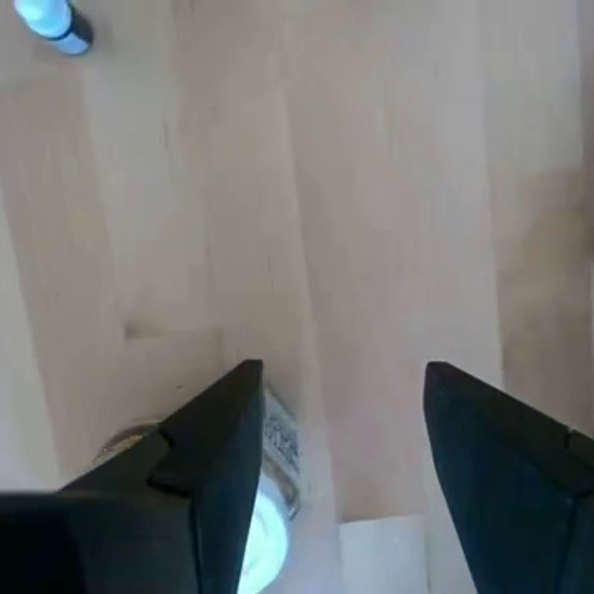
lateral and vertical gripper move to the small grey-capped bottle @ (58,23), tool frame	109 mm left / 83 mm up
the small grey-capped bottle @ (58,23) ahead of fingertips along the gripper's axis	146 mm
